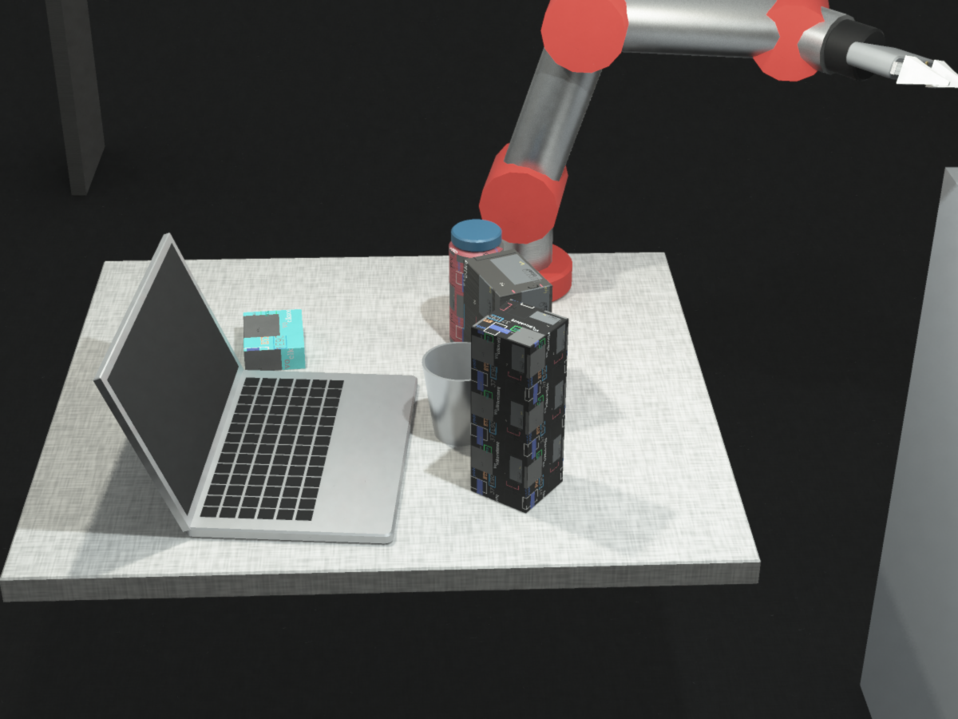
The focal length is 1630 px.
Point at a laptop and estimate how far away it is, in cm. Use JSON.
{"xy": [251, 426], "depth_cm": 175.5}
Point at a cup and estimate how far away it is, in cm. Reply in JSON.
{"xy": [449, 391], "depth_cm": 170.2}
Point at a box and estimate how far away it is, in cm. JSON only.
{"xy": [274, 340], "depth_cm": 187.9}
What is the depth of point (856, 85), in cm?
475.7
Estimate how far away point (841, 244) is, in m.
3.873
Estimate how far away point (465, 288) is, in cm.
178.5
